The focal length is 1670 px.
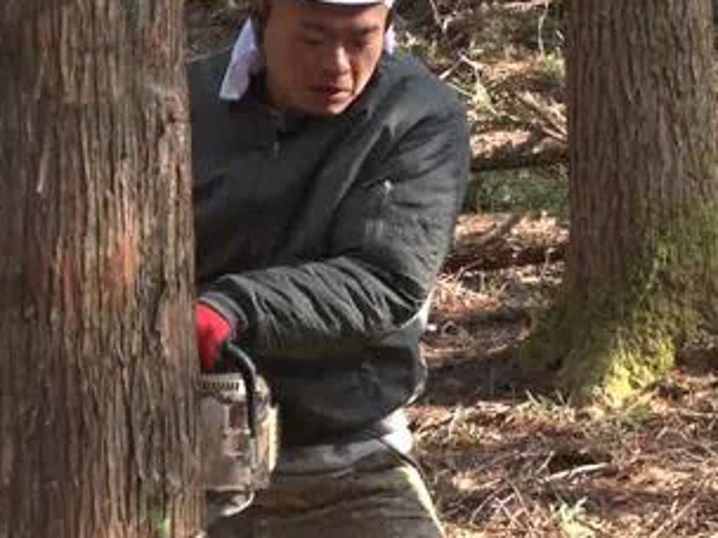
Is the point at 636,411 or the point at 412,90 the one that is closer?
the point at 412,90

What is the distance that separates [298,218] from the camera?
9.37 feet

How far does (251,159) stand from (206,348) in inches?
20.2

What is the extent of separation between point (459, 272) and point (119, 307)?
6.10 meters

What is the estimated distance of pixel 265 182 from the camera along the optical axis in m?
2.83

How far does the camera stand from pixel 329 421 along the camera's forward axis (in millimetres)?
2938

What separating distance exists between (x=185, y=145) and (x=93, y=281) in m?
0.24

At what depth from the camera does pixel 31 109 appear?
2.09m

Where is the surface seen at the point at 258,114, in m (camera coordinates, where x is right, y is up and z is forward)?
(-0.17, 0.27, 2.86)

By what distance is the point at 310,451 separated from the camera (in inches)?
117

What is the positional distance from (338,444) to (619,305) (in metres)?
3.58

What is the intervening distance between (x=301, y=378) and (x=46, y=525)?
2.66 feet

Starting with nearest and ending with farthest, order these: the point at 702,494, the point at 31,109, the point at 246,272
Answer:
the point at 31,109 → the point at 246,272 → the point at 702,494

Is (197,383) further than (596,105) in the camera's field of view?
No

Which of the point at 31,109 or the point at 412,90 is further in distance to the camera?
the point at 412,90

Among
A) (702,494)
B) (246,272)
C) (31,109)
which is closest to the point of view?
(31,109)

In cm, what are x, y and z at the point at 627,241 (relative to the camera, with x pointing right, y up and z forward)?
(101, 10, 635)

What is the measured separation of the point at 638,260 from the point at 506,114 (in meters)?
2.91

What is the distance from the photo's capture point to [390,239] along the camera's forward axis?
2.76m

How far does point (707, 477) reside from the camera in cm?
565

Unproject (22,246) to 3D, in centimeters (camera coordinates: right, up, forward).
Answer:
(-43, 3, 212)

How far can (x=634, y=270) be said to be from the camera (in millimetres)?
6377

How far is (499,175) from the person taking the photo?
930 cm
